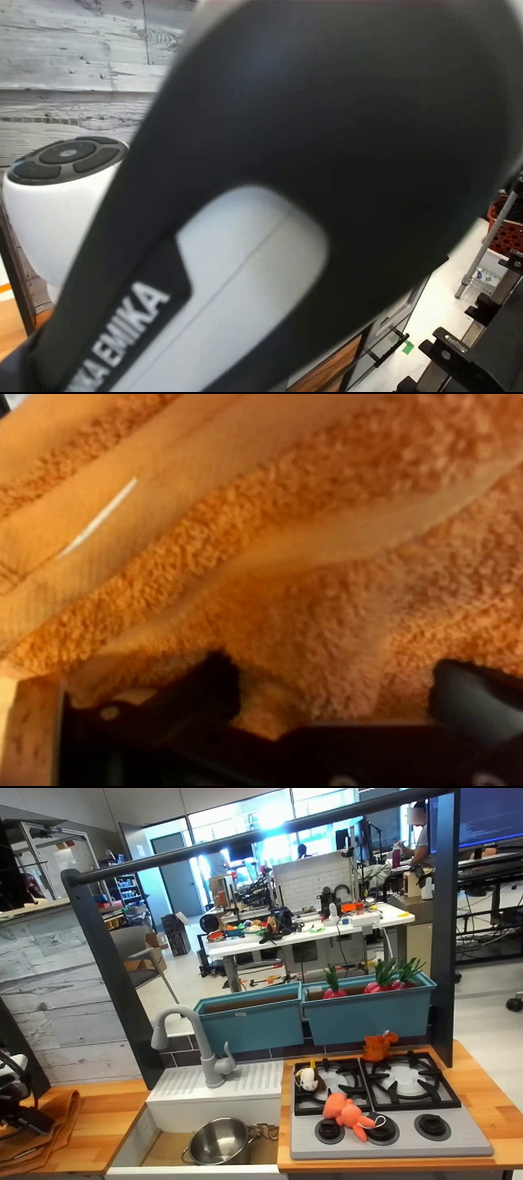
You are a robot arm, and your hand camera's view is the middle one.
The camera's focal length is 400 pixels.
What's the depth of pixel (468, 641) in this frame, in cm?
11.1 cm.
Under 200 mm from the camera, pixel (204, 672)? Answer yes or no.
Yes.
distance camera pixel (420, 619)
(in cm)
10.9 cm.
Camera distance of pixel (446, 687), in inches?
4.4 in.
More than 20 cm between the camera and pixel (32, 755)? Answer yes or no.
No.
